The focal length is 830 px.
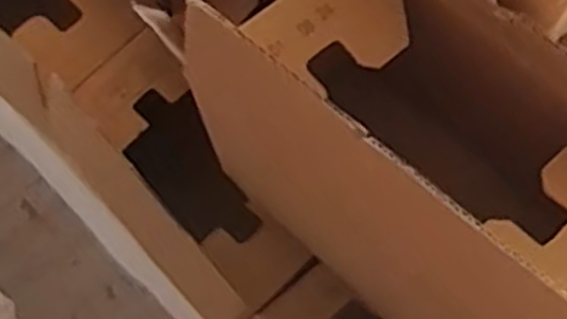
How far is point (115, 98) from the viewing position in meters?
0.685

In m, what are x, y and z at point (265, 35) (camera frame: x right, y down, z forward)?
(-0.010, -0.068, 0.450)

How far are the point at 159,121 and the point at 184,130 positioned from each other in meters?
0.022

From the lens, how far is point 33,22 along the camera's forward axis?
2.227 ft

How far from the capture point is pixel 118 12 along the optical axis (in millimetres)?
700

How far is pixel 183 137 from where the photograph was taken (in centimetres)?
67.2

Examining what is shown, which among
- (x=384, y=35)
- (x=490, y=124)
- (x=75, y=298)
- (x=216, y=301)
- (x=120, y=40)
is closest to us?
(x=384, y=35)

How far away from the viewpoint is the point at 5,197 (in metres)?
1.586

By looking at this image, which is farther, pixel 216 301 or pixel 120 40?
pixel 120 40

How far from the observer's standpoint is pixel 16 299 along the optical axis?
1.518 metres

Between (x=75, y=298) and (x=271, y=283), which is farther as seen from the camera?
(x=75, y=298)

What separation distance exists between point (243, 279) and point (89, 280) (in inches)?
37.75

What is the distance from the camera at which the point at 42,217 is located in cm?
156.4

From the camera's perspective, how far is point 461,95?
19.42 inches

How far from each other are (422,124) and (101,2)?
1.074 feet

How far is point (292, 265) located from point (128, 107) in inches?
7.45

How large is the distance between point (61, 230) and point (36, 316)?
15.7cm

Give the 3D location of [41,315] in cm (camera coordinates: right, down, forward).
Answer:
(-43.1, 27.7, 152.0)

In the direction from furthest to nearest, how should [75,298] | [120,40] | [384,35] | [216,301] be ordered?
[75,298] > [120,40] > [216,301] > [384,35]

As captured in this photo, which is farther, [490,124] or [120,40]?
[120,40]

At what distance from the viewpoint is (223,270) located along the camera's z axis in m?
0.632

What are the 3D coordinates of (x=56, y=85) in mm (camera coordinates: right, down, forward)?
(-167, -55, 617)

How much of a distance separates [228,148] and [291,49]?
8.6cm
